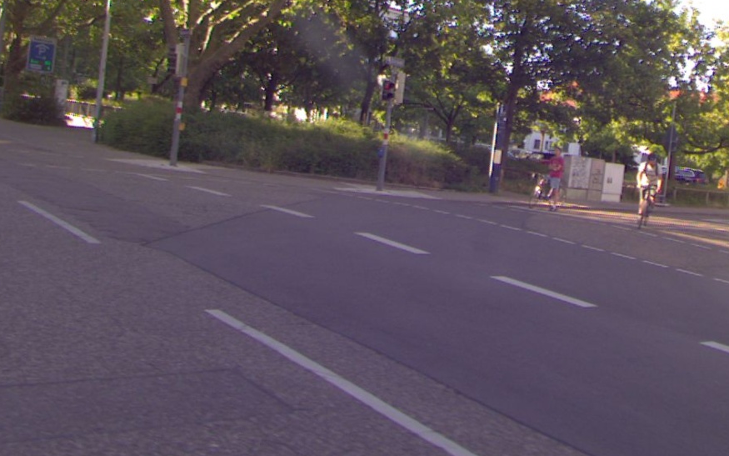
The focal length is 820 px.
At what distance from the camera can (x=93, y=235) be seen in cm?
959

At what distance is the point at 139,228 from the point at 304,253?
1953mm

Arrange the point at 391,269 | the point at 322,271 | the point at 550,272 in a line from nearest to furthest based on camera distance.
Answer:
the point at 322,271 < the point at 391,269 < the point at 550,272

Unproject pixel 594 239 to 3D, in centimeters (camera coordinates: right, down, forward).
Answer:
(447, 25, 1561)

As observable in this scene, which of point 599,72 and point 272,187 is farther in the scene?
point 599,72

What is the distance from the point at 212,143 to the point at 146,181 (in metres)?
6.86

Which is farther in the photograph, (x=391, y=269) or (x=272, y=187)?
(x=272, y=187)

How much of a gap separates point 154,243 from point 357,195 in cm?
1165

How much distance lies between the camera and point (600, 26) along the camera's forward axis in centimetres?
2762

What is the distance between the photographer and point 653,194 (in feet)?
62.0

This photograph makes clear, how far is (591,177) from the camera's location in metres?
28.4

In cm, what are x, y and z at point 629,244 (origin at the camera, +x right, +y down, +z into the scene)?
(514, 35, 1547)

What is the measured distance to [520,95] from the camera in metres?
32.9

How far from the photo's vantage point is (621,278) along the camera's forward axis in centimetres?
1104

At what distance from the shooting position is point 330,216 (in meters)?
14.1

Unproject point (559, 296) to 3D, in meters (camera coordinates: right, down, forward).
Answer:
(2.19, 0.75, 9.09)

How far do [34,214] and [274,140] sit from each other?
14987 millimetres

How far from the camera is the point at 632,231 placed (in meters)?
18.3

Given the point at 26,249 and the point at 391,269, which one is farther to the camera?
the point at 391,269

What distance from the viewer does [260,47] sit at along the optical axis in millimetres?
40344

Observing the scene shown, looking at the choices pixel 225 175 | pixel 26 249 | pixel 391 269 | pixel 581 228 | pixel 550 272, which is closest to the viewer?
pixel 26 249

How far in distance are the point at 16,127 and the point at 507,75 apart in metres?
19.0

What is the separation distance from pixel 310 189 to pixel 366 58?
15340 millimetres
